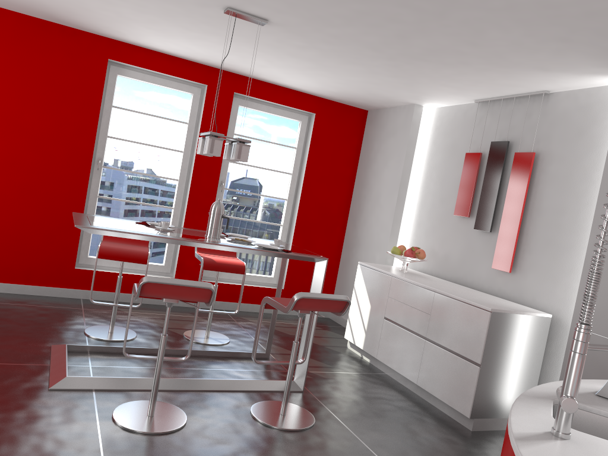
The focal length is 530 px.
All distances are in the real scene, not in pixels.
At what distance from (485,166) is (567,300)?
1.48 m

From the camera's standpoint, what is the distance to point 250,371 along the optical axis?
4.08 m

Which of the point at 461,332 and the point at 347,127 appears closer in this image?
the point at 461,332

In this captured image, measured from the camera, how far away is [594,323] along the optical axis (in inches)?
136

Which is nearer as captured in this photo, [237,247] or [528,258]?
[237,247]

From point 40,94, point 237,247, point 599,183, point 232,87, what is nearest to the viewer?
point 237,247

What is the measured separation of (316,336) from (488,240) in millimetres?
2018

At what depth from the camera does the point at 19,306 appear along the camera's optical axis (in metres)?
4.70

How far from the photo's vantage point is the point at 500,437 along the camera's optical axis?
3.68 metres

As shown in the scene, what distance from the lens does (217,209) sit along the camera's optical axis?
376 cm

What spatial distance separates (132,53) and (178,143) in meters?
1.00

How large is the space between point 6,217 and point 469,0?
4417 millimetres

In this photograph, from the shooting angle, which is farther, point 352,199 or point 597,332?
point 352,199

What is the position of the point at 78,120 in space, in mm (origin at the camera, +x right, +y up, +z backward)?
(-2193, 1049, -5125)

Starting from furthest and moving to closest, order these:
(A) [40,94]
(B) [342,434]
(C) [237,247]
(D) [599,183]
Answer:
(A) [40,94] → (D) [599,183] → (C) [237,247] → (B) [342,434]

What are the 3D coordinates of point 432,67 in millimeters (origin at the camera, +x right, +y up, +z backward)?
(1019, 1273, -4173)

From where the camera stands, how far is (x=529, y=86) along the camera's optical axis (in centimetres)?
421

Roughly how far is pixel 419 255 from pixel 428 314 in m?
0.87

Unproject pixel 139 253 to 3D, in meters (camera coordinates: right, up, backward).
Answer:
(-1.32, -0.21, -4.24)

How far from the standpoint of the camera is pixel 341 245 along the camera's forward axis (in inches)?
256

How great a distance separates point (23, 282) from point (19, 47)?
2206mm

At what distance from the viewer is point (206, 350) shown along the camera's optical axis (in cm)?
442

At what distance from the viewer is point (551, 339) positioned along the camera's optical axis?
395cm
